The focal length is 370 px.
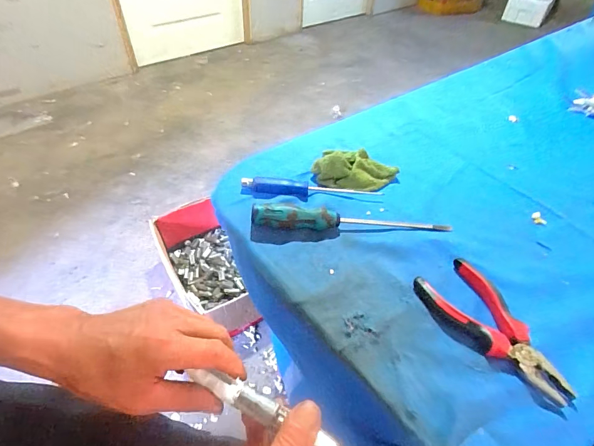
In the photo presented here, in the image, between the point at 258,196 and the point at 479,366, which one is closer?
the point at 479,366

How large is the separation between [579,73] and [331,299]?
84.8cm

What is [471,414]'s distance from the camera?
0.314 m

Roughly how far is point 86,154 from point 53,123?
34.2 centimetres

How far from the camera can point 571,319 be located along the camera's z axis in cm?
37.9

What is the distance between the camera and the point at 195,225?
1.165 m

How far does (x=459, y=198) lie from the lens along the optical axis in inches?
19.93

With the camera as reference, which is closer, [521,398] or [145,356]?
[145,356]

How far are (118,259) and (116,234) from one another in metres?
0.098

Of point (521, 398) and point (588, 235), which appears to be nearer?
point (521, 398)

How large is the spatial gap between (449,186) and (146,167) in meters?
1.317

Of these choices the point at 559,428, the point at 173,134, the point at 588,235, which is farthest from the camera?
the point at 173,134

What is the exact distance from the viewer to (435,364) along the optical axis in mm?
343

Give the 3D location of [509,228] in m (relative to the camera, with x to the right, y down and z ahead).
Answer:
(0.275, 0.007, 0.473)

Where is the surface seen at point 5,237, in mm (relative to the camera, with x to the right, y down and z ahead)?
(-1024, 52, 1282)

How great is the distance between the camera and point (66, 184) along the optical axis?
1.426m

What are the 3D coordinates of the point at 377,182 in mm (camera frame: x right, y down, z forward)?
(114, -57, 516)

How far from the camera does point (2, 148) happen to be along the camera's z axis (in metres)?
1.566

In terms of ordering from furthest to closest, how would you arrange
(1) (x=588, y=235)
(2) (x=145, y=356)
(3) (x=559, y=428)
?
1. (1) (x=588, y=235)
2. (3) (x=559, y=428)
3. (2) (x=145, y=356)

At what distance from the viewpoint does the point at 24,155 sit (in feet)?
5.073

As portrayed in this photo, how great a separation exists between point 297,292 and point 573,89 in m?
0.768

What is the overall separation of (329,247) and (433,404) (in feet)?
0.634

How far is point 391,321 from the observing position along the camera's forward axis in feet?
1.208
